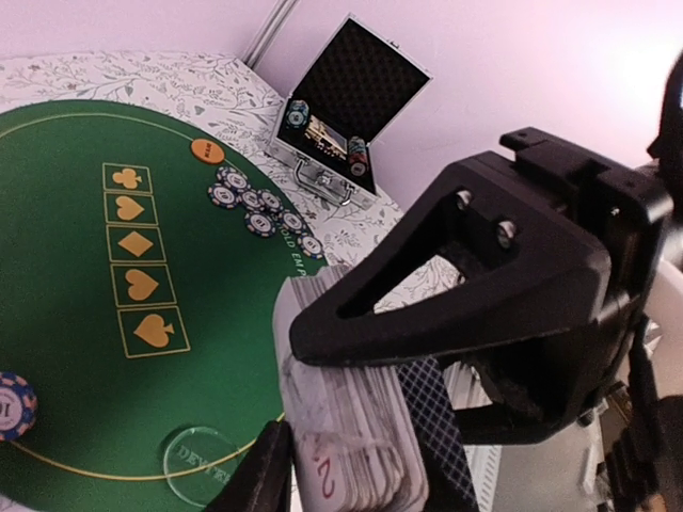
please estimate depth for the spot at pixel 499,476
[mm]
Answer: 394 mm
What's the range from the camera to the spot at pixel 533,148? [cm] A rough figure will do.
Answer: 10 cm
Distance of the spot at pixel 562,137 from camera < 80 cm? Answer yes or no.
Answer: Yes
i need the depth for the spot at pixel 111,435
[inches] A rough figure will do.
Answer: 8 in
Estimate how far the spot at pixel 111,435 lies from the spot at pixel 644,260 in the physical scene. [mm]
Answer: 292 mm
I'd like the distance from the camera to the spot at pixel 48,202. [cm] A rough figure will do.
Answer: 26 cm
